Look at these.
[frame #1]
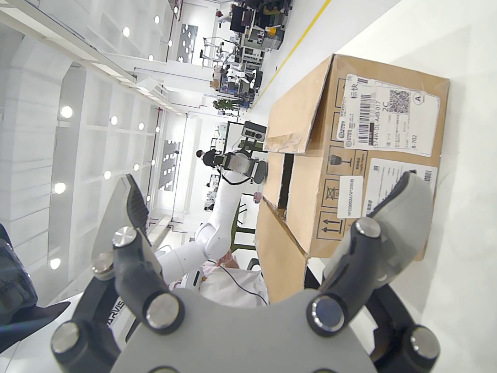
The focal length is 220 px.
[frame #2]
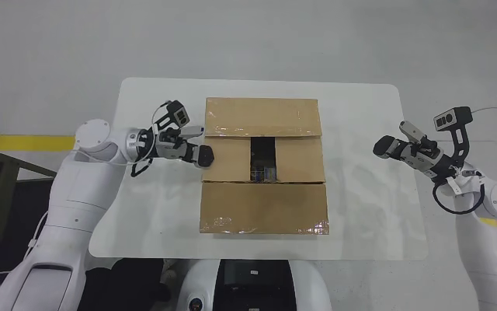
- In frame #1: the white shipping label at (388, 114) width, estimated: 7.9 cm.
